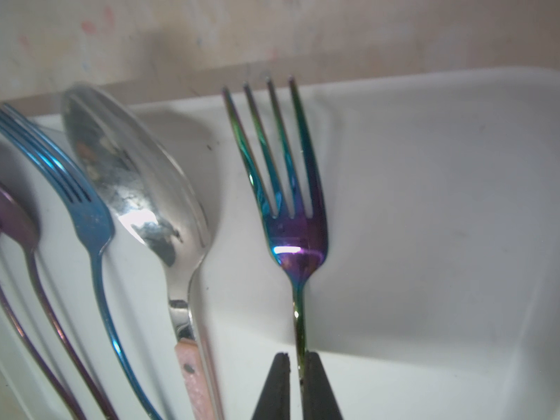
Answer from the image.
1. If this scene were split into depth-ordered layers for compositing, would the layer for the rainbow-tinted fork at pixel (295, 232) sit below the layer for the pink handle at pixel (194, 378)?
no
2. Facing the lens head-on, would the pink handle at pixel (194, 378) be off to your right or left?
right
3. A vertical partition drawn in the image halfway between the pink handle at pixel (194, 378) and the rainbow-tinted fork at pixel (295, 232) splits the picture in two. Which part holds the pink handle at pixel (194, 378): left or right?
left
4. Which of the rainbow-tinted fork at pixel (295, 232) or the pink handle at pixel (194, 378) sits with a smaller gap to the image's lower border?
the pink handle
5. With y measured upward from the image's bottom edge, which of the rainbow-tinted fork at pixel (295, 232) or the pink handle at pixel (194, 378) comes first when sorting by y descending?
the rainbow-tinted fork
